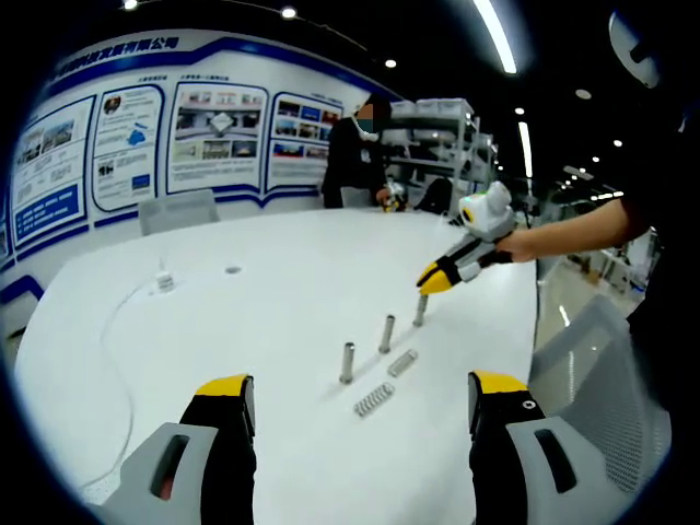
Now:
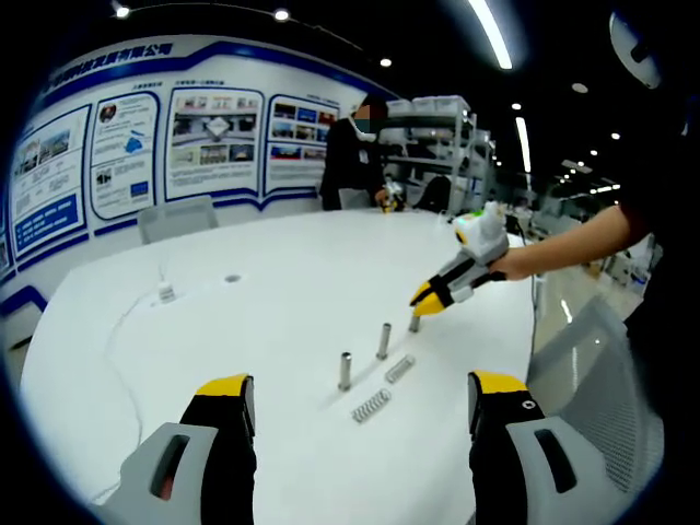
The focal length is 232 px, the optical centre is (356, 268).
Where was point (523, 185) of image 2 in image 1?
[524, 190]
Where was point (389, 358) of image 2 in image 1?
[392, 352]
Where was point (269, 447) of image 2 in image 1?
[269, 444]
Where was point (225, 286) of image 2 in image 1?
[225, 277]
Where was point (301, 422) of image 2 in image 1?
[301, 415]
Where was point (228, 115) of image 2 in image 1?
[231, 111]
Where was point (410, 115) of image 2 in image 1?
[413, 116]
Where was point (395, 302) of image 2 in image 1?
[396, 297]
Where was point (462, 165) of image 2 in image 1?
[463, 168]
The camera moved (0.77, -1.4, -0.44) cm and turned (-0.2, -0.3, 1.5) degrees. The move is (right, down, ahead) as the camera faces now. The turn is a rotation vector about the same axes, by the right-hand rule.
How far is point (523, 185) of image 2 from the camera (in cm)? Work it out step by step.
Match in image 1: (524, 190)
Lens distortion: too large to triangulate
Depth ≈ 384.8 cm
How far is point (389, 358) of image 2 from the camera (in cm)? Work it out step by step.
Match in image 1: (392, 352)
Lens distortion: small
With the camera's turn undone = (392, 352) rotated by (0.2, 0.3, -1.5) degrees = (395, 350)
Parallax in y = 350 − 358 = -8 px, too small to triangulate
Depth ≈ 32.0 cm
